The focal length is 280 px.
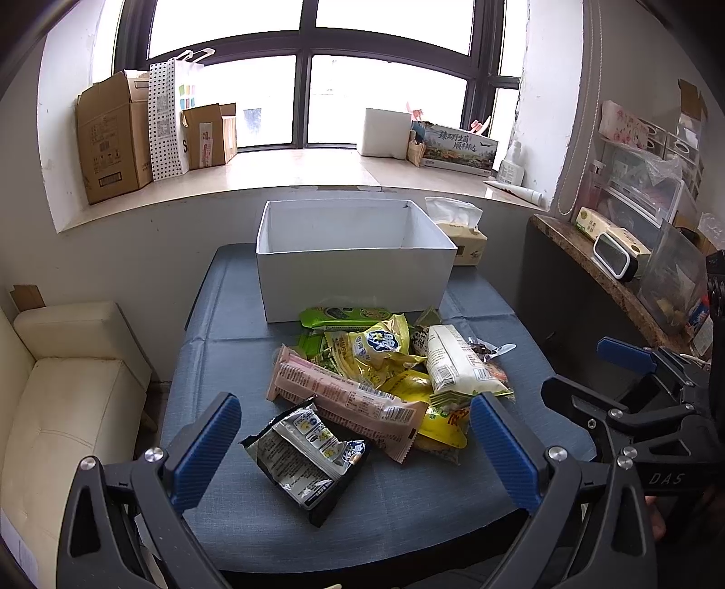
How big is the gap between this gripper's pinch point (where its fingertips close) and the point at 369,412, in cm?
15.3

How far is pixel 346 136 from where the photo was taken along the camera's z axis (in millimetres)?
967

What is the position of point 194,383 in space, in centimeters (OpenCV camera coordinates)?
(-21.6, 9.1, 31.5)

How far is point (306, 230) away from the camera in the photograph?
53.0 cm

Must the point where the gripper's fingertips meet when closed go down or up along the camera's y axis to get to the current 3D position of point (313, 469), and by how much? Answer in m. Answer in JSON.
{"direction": "down", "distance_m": 0.108}

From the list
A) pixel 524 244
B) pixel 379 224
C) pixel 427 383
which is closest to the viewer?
pixel 427 383

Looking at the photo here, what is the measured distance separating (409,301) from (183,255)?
0.535m

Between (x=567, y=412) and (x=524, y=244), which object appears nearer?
(x=567, y=412)

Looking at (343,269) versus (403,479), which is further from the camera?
(343,269)

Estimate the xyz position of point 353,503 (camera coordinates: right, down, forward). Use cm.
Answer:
(-0.5, 19.0, 23.3)

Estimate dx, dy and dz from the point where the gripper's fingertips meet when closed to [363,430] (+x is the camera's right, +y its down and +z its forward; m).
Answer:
(0.006, 0.085, 0.140)

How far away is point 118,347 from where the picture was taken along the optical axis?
59.6cm

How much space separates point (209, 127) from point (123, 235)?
41.4cm

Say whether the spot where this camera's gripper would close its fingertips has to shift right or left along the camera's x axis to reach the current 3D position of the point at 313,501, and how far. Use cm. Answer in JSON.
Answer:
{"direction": "left", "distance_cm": 3.9}

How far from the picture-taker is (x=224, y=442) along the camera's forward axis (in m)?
0.090

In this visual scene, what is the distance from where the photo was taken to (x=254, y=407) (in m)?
0.305

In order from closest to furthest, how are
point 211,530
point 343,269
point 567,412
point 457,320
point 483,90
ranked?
point 567,412
point 211,530
point 343,269
point 457,320
point 483,90

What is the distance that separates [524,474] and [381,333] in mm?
260

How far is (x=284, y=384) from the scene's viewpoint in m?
0.293

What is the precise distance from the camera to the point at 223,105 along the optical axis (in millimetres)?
730

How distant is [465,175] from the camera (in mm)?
825

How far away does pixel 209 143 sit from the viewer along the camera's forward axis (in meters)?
0.652

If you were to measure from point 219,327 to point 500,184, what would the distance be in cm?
88.8

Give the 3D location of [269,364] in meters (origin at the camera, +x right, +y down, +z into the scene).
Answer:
(-0.118, 0.067, 0.354)

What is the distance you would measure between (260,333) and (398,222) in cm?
35.8

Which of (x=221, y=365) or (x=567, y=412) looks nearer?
(x=567, y=412)

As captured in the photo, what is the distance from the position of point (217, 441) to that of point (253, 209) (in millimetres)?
562
